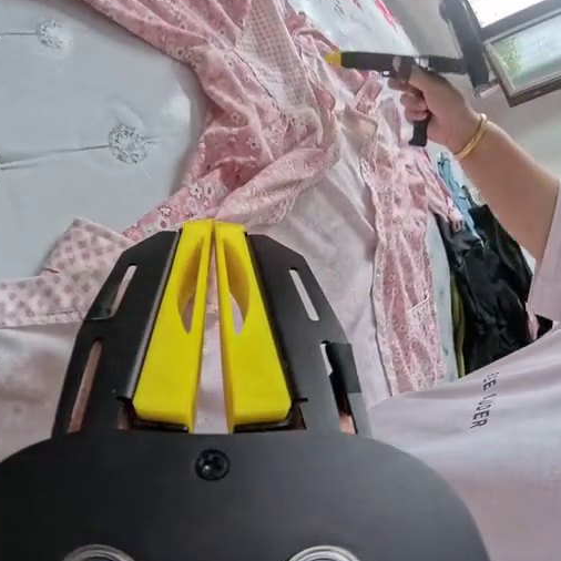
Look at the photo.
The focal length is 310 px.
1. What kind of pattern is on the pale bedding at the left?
It has round, dandelion-like flower heads on thin stems.
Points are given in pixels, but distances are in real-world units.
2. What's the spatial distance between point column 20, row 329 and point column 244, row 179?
around 27.3 cm
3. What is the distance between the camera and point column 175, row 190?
around 28.0 cm
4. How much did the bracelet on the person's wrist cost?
The photo can't show that, so I can't tell what it cost.
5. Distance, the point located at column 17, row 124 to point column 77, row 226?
around 10.3 cm
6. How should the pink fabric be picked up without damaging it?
Grip a fold of it gently and lift slowly so that the cloth doesn't snag or tear.
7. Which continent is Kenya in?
Kenya is in Africa.
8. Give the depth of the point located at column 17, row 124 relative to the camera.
around 16.9 cm
